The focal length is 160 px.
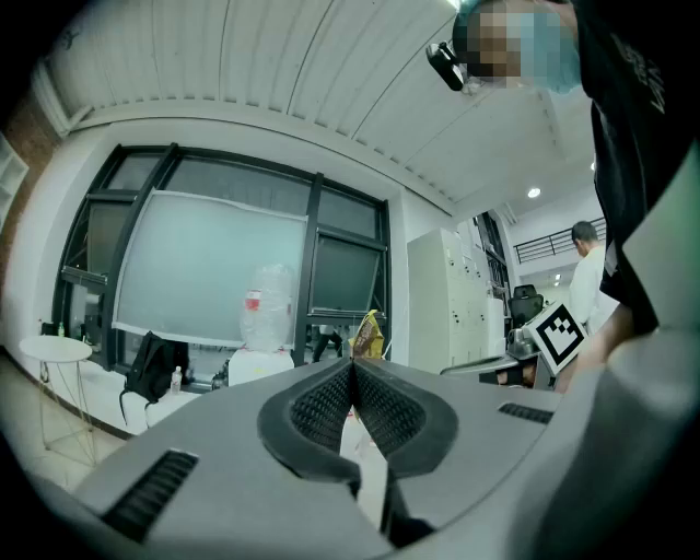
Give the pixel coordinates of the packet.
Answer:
(370, 334)

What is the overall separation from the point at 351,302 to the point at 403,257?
795mm

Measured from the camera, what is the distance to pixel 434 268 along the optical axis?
1.461 metres

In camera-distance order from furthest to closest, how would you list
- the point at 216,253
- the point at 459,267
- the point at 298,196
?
the point at 298,196 → the point at 459,267 → the point at 216,253

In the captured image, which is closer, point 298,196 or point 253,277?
point 253,277

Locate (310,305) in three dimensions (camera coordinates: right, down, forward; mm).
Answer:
(-370, 251, 1487)

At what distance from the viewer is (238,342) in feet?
3.940

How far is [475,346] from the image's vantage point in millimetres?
1381

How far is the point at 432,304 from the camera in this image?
4.644 ft

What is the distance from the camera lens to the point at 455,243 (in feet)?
5.008

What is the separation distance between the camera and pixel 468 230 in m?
3.074

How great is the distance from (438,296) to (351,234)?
113.2cm

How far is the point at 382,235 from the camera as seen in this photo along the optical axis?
224.2 centimetres

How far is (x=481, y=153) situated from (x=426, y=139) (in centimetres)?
85.1

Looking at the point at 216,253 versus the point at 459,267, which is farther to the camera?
the point at 459,267

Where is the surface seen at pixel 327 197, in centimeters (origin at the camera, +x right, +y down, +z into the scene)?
(-29.4, -106.2, 201.1)

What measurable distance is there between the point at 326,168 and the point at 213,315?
1.959 meters

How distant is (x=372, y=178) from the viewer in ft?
6.278
